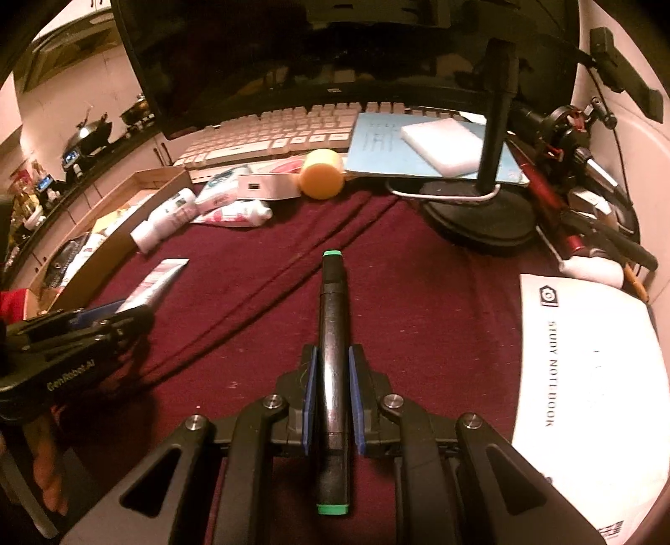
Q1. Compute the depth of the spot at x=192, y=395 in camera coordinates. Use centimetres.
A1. 12.2 centimetres

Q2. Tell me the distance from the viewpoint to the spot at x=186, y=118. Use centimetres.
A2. 35.1 centimetres

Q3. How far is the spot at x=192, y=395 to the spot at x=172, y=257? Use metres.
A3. 0.141 metres

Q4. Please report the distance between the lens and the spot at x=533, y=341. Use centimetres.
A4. 11.0 centimetres

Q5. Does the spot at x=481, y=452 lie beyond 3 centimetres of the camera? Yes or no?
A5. Yes

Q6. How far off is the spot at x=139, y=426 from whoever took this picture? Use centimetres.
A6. 10.9 centimetres

